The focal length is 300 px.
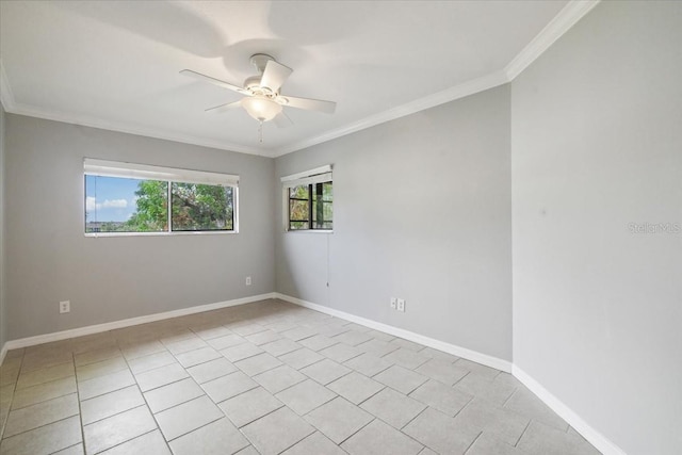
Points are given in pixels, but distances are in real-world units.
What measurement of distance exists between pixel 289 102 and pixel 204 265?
2.85 metres

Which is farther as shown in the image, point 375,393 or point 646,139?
point 375,393

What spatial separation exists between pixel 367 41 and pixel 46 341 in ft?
13.7

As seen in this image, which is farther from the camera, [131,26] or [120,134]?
[120,134]

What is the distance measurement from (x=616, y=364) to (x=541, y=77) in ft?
5.89

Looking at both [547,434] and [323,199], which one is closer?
[547,434]

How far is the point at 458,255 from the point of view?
2.69 meters

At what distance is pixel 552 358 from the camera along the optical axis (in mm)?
1934

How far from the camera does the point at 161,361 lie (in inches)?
103

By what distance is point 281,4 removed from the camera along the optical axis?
5.32ft

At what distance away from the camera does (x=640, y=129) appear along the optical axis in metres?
1.36

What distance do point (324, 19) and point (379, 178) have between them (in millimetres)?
1828

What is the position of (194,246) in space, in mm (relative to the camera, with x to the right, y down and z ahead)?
(-2032, 266, 4094)

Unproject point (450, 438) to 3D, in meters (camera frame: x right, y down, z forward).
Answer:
(0.62, 1.19, 1.66)

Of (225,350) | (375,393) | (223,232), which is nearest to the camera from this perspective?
(375,393)

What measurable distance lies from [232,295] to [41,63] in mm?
3237

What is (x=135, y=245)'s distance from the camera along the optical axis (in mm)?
3631

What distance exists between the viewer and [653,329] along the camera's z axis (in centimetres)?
131

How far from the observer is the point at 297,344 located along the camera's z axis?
2986 mm

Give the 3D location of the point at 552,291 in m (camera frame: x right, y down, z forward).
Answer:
(1.38, 0.42, 1.93)

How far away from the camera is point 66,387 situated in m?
2.21

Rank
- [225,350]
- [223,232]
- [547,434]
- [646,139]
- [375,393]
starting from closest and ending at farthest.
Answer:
[646,139]
[547,434]
[375,393]
[225,350]
[223,232]

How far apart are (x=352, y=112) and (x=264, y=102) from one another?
4.05ft
